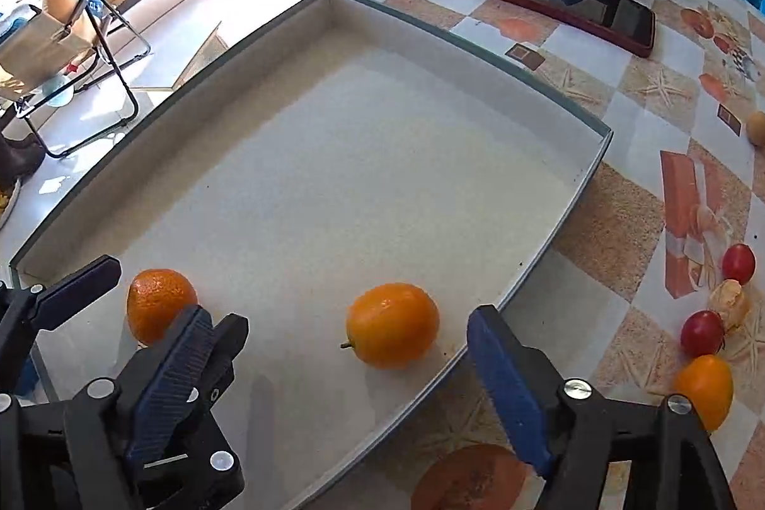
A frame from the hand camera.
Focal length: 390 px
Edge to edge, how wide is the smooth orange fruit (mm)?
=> 36
